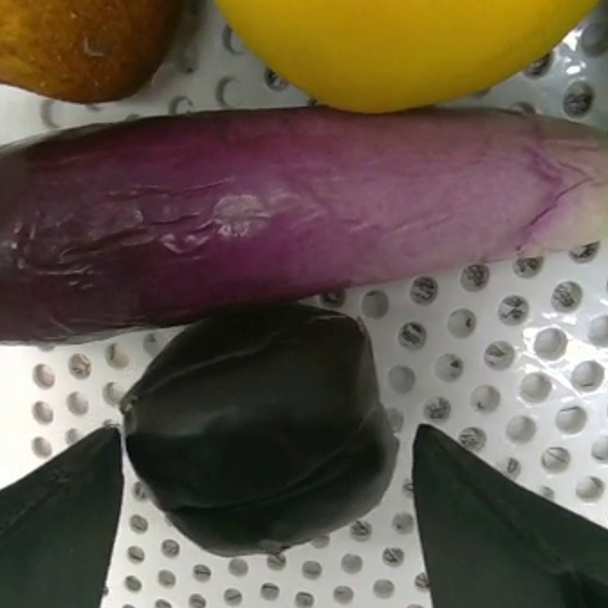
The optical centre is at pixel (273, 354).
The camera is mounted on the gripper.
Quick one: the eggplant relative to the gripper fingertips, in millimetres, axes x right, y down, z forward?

1, -43, -20

